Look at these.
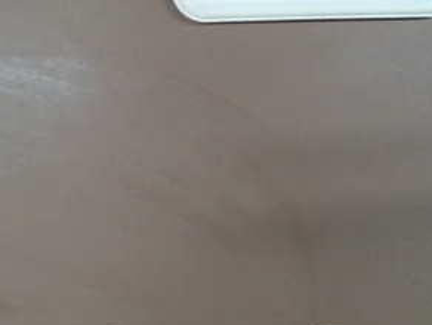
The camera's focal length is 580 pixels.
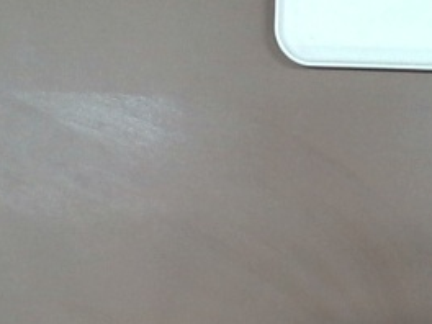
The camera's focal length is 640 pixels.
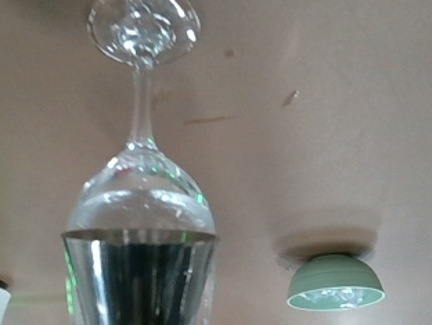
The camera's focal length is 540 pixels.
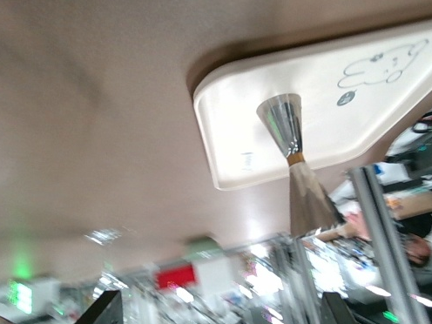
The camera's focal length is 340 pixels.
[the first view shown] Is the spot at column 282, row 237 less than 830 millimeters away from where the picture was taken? yes
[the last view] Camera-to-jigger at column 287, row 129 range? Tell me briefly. Looks like 287 millimeters.
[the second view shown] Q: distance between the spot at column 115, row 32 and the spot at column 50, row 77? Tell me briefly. About 74 millimeters apart.
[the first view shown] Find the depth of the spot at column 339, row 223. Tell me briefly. It's 630 millimeters away.
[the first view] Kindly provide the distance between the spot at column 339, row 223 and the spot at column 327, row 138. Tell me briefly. approx 92 millimeters
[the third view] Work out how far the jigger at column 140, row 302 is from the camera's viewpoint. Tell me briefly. About 132 millimeters from the camera.
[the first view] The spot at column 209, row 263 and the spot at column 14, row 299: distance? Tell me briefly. Best guess: 211 millimeters.
